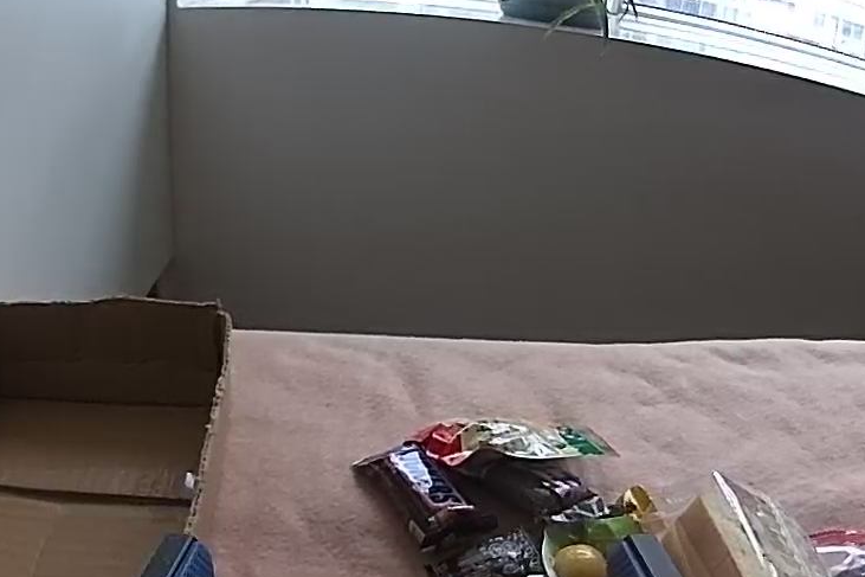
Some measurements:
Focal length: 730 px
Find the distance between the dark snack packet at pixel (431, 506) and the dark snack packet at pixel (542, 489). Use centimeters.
5.4
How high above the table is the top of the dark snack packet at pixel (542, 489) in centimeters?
2.4
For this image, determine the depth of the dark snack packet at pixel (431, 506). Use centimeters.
32.9
